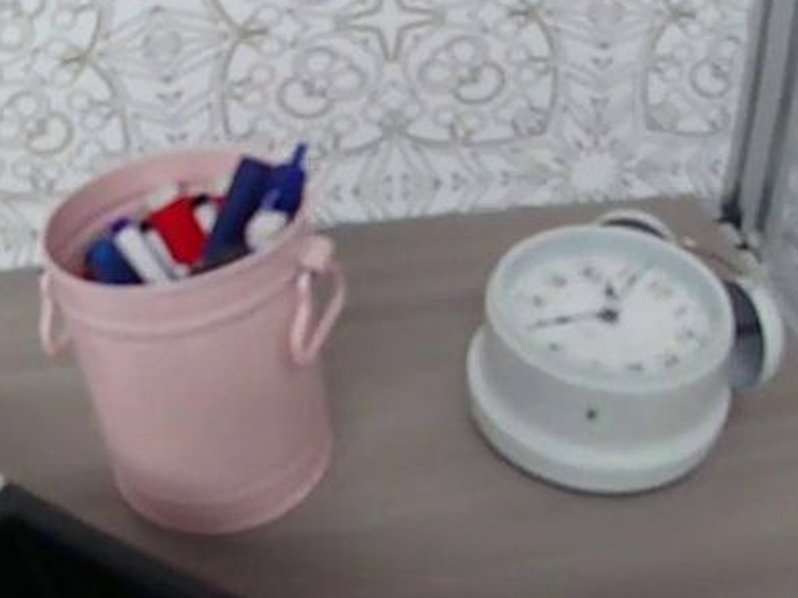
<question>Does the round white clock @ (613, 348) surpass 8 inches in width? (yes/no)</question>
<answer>no</answer>
